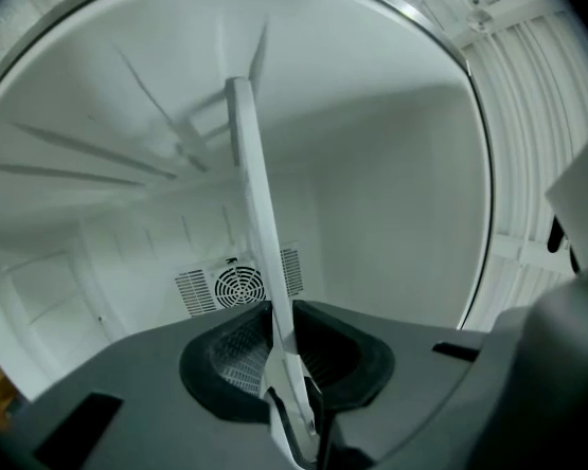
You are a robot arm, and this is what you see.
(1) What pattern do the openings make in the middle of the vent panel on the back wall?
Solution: They form concentric rings of dark slots, like a round target.
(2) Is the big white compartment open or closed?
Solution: It is open, with its inside in view.
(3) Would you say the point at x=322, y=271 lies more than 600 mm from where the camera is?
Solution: no
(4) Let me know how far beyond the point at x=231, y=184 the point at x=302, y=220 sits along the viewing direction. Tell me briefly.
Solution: by 41 mm
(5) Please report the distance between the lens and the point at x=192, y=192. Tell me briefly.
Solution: About 188 mm.
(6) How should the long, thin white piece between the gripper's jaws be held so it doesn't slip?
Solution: Firmly, by its flat sides
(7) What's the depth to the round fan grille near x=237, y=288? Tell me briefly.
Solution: The round fan grille near x=237, y=288 sits about 232 mm away.
